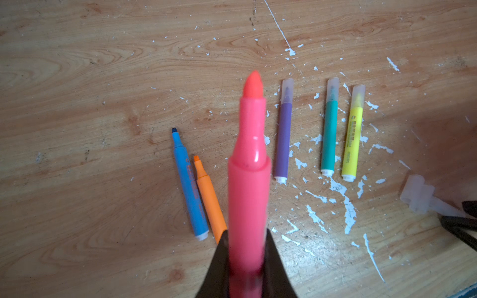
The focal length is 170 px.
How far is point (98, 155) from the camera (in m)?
0.196
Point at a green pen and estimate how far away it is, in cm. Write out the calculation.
Location: (328, 151)
Opposite edges: (327, 176), (333, 78)
Span in the image = sqrt((333 - 327)^2 + (176 - 78)^2) = 98 px
Actual span: about 13.4 cm
Distance from the camera = focal length * actual span / span in the image = 170 * 13.4 / 98 = 23.2 cm
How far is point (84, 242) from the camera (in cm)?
17.4
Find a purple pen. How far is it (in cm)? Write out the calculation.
Location: (280, 173)
Opposite edges: (280, 183), (287, 79)
Span in the image = sqrt((287 - 280)^2 + (183 - 79)^2) = 104 px
Actual span: about 13.4 cm
Distance from the camera = focal length * actual span / span in the image = 170 * 13.4 / 104 = 21.9 cm
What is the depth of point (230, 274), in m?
0.073
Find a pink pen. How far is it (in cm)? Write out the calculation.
Location: (249, 160)
Opposite edges: (228, 184), (269, 184)
Span in the image = 269 - 228 = 41 px
Actual span: about 1.4 cm
Distance from the camera = focal length * actual span / span in the image = 170 * 1.4 / 41 = 5.8 cm
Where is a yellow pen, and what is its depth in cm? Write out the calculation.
Location: (353, 134)
Opposite edges: (348, 181), (358, 85)
Span in the image = sqrt((358 - 348)^2 + (181 - 85)^2) = 97 px
Actual span: about 13.5 cm
Distance from the camera = focal length * actual span / span in the image = 170 * 13.5 / 97 = 23.7 cm
